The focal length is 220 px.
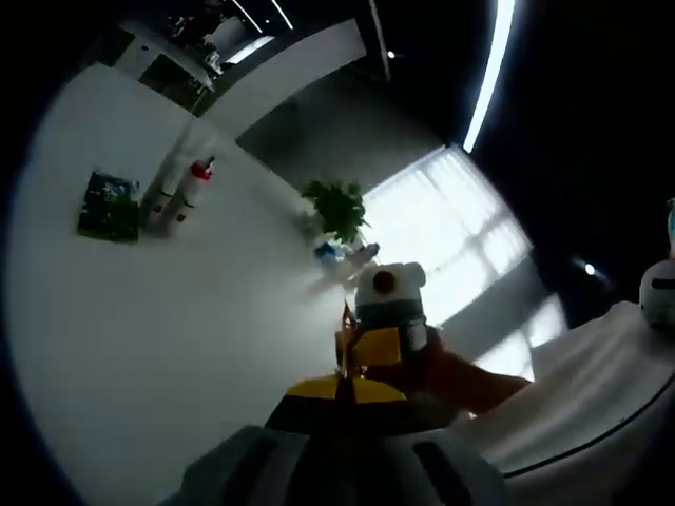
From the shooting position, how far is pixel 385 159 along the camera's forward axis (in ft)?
8.04

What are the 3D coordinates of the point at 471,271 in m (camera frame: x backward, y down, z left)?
(-2.245, -0.053, -1.404)

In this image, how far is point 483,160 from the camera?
219.7cm

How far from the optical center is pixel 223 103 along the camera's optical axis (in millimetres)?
1612

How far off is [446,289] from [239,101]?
319.3cm

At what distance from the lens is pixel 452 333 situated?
7.424 feet

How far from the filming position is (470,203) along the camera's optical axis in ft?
7.40

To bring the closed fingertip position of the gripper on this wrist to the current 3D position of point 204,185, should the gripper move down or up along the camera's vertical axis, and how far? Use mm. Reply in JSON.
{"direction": "up", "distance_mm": 200}

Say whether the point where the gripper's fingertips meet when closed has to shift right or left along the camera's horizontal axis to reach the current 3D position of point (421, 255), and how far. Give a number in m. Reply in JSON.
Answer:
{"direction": "right", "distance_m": 0.817}

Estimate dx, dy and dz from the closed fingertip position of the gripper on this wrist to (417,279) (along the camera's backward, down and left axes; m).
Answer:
(-0.127, -0.046, -0.083)

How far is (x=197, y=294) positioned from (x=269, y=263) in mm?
305

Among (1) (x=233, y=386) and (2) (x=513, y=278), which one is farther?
(2) (x=513, y=278)

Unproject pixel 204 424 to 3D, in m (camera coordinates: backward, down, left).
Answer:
(-0.184, 0.180, 0.175)

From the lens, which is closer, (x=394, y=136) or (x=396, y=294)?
(x=396, y=294)

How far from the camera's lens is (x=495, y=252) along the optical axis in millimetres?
2188

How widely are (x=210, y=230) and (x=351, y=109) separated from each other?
3.10 metres

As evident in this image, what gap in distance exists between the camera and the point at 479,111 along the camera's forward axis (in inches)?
51.92

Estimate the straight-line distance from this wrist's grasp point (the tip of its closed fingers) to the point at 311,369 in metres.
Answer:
0.39

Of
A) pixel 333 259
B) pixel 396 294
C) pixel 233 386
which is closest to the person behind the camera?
pixel 396 294

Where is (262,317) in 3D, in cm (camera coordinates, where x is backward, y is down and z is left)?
(-43.4, 8.7, 17.7)

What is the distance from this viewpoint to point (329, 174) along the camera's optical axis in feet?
8.41

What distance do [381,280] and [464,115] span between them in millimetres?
3042

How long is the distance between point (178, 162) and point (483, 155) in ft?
10.32

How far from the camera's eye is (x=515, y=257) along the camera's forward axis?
6.989 ft

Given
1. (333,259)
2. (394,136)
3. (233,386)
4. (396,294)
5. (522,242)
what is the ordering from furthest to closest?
1. (394,136)
2. (522,242)
3. (333,259)
4. (233,386)
5. (396,294)

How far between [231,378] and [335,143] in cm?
295.0

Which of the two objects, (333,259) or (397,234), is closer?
(333,259)
